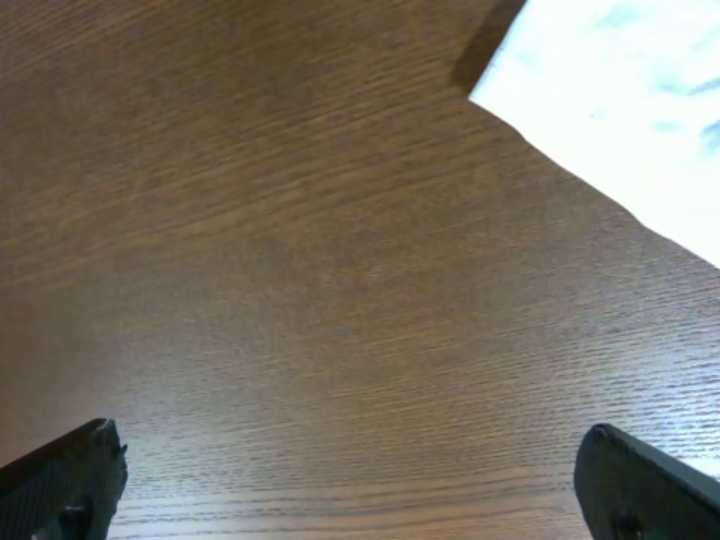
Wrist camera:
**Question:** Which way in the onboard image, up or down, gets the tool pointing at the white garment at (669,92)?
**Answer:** up

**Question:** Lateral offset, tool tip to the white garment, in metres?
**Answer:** right by 0.113

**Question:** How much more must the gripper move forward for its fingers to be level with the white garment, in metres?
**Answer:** 0.111

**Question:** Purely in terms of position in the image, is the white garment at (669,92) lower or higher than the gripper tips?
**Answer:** higher

